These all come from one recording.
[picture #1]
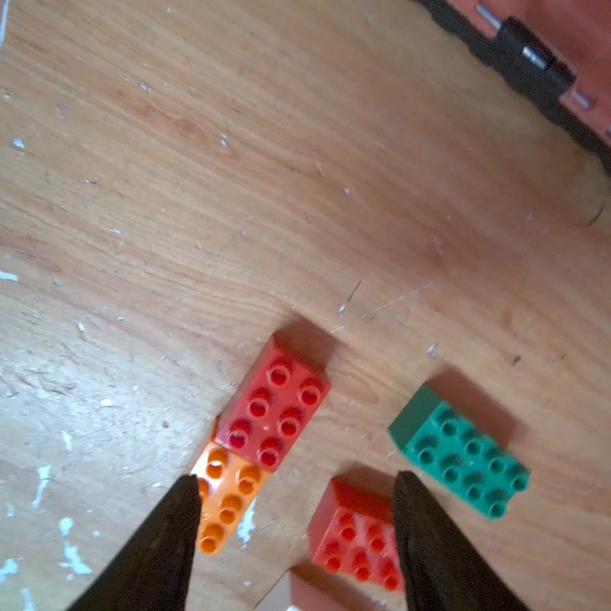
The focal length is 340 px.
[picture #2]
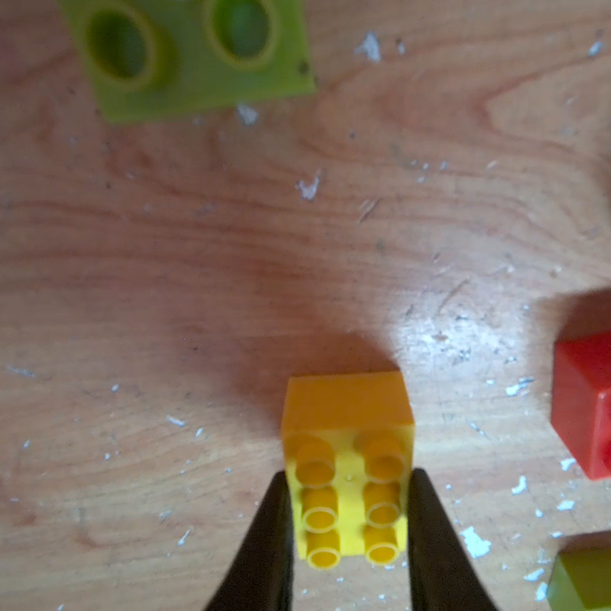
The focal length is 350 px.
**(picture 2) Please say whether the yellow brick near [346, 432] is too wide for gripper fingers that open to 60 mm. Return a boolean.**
False

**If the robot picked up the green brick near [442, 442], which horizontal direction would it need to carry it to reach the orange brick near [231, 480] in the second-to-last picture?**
Left

